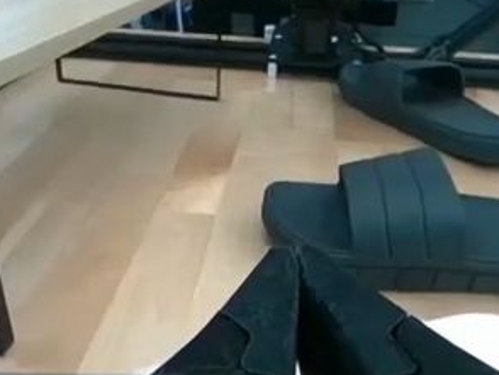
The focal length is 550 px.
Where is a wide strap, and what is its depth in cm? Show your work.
Pixel: (406, 206)
Opposite edges: (350, 222), (460, 202)
Size in the image = √((460 − 350)² + (222 − 202)²) = 112 px
Actual size ≈ 6.6 cm
Distance = focal length × actual size / size in the image = 550 × 6.6 / 112 = 32.4 cm
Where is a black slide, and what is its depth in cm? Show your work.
Pixel: (421, 238)
Opposite edges: (446, 291), (451, 177)
Size in the image = √((451 − 446)² + (291 − 177)²) = 114 px
Actual size ≈ 7.0 cm
Distance = focal length × actual size / size in the image = 550 × 7.0 / 114 = 33.8 cm
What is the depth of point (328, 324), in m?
0.074
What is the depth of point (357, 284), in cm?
8.6
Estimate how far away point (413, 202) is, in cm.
33.7
